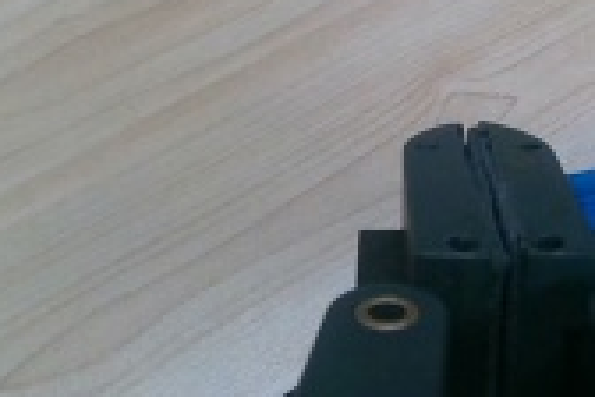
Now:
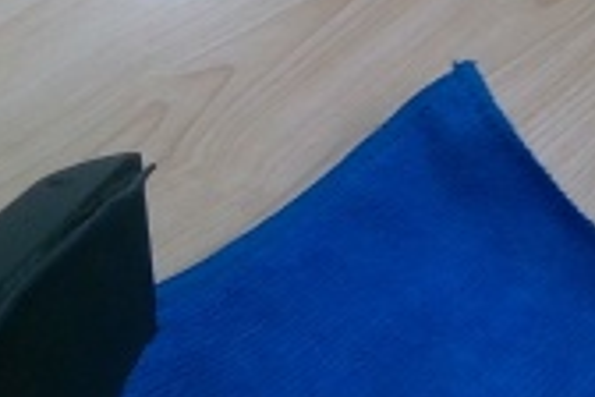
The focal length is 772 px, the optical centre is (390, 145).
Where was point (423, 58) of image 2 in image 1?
out of view
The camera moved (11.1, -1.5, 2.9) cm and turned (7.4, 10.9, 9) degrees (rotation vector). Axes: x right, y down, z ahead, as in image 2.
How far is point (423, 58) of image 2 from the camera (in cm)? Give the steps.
Match in image 1: out of view, so can't triangulate
Depth by eye ≈ 26.8 cm
